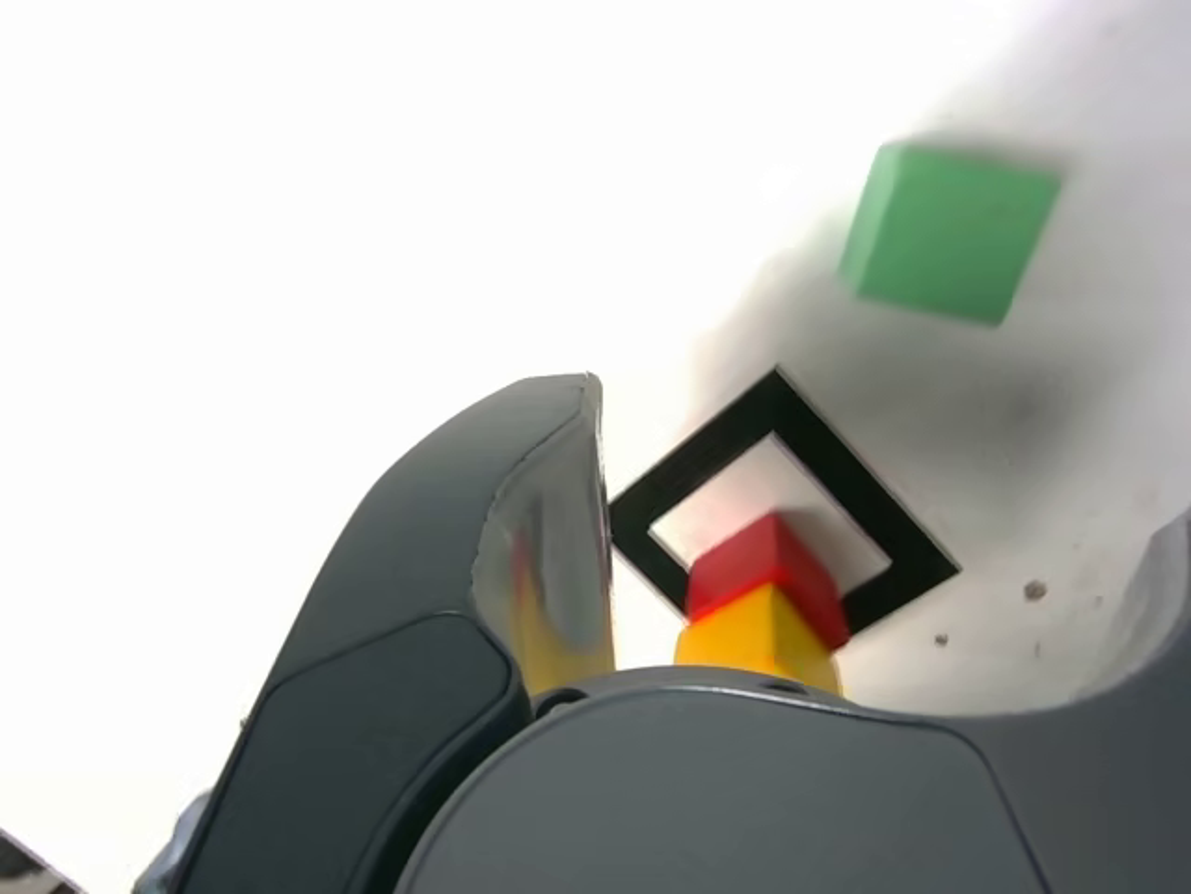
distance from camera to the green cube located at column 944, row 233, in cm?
I'd estimate 18.6 cm.
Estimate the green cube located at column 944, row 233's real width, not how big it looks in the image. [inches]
1.9 in, roughly.
